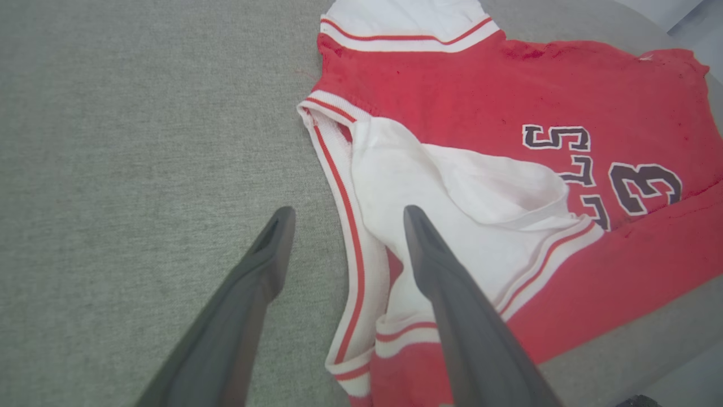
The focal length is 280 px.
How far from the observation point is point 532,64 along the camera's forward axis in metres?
0.257

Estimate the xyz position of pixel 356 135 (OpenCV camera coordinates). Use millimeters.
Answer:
(-3, -36, 169)

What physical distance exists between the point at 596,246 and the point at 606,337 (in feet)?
0.194

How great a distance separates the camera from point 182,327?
125 millimetres

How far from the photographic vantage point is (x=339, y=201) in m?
0.159

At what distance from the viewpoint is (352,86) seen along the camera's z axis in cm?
18.7

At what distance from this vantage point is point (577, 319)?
15.5 cm

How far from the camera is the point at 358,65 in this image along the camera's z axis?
0.671 feet

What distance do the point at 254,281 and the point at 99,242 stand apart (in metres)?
0.115

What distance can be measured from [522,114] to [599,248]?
11.3 cm

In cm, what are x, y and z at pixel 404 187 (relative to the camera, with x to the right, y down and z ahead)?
(2.5, -0.4, 16.0)

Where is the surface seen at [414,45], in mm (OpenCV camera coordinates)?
(43, -120, 221)

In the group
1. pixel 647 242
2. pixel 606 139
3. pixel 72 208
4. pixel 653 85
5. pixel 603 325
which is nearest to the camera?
pixel 72 208

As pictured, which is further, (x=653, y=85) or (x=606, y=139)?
(x=653, y=85)

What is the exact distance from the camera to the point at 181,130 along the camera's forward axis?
0.161 m

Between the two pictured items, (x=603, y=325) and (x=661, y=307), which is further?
(x=661, y=307)

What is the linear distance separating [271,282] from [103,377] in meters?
0.104

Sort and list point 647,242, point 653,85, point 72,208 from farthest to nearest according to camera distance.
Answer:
1. point 653,85
2. point 647,242
3. point 72,208

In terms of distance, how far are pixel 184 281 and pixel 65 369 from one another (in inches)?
2.31

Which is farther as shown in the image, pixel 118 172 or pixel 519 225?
pixel 519 225

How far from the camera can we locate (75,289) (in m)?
0.121

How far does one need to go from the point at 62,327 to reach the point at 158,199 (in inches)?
2.72

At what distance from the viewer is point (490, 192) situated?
0.171 metres
